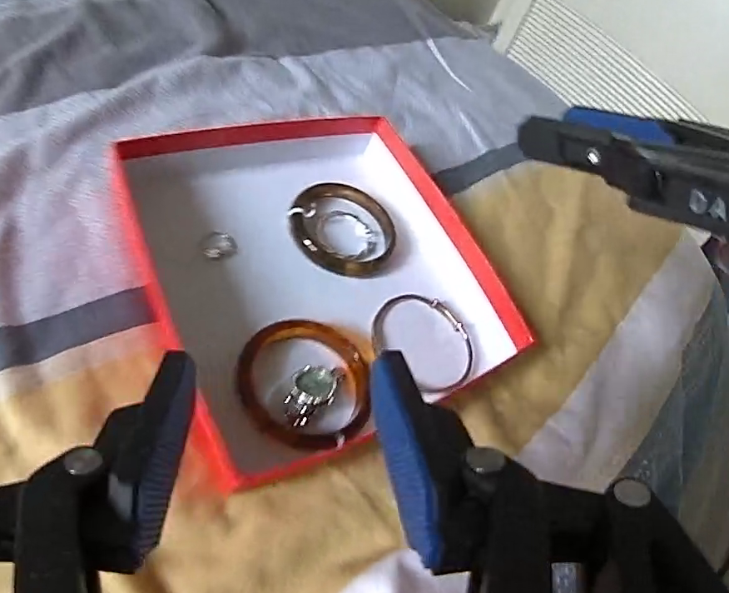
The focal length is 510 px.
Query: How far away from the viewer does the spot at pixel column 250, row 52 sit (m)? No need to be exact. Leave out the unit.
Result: 0.43
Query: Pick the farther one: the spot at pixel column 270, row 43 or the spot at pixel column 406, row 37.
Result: spot at pixel column 406, row 37
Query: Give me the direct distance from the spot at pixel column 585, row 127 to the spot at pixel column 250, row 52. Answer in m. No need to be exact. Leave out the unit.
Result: 0.35
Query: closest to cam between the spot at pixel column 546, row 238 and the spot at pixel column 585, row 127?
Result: spot at pixel column 585, row 127
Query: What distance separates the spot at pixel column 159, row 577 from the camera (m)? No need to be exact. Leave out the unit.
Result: 0.19
